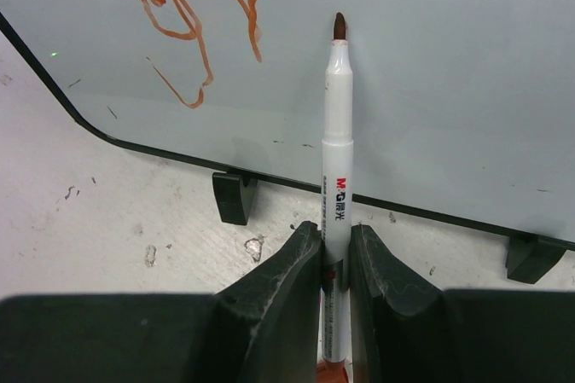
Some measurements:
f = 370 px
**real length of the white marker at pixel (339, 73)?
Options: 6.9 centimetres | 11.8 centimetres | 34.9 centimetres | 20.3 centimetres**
11.8 centimetres

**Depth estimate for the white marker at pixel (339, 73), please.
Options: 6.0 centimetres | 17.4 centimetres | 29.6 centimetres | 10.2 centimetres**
10.2 centimetres

